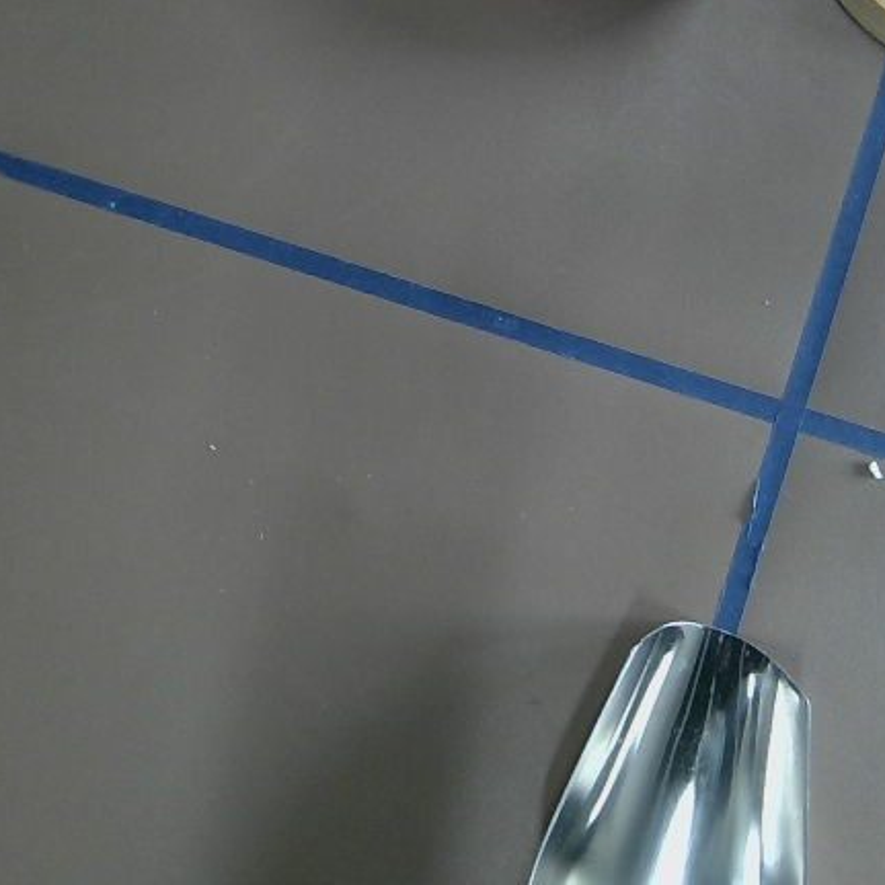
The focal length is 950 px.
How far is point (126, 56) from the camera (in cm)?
39.1
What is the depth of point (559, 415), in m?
0.380
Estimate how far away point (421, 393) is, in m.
0.380
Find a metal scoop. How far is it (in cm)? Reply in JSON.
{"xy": [686, 791], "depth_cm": 34.6}
